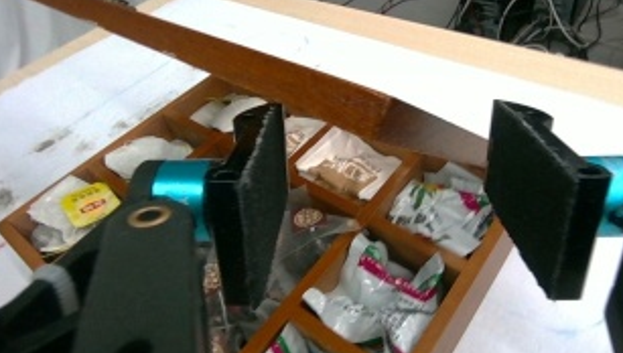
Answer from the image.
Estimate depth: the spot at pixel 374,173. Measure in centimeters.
About 26.0 centimeters
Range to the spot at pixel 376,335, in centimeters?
About 19.7 centimeters
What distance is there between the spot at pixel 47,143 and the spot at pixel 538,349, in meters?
About 0.437 meters
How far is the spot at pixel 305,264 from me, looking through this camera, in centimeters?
About 22.8 centimeters
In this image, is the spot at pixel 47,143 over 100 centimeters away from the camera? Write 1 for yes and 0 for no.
0
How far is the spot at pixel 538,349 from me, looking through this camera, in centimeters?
About 22.1 centimeters
